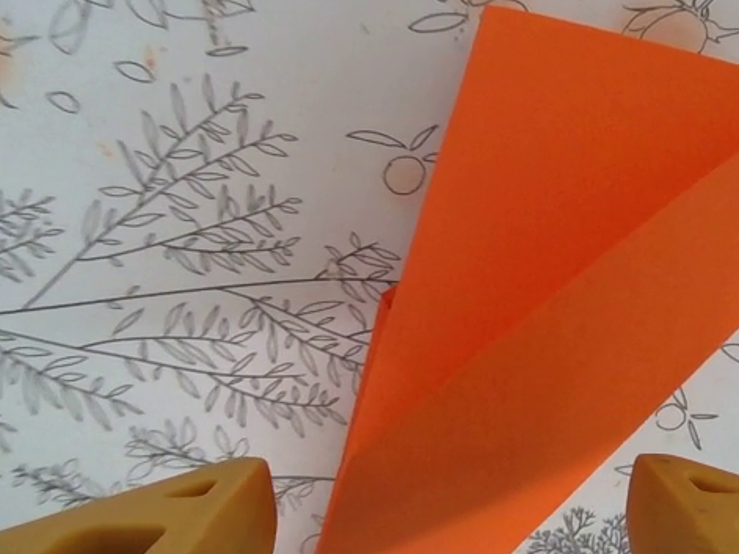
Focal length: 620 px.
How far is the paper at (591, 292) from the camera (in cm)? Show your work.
Actual span ≈ 6.1 cm
Edge pixels: (444, 145), (682, 384)
Span in pixels = √((682 − 444)² + (384 − 145)²) = 337 px
Depth = focal length × actual span ÷ span in pixels = 620 × 6.1 ÷ 337 = 11.2 cm
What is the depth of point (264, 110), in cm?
12.5
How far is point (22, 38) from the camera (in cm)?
12.1
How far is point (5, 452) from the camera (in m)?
0.136
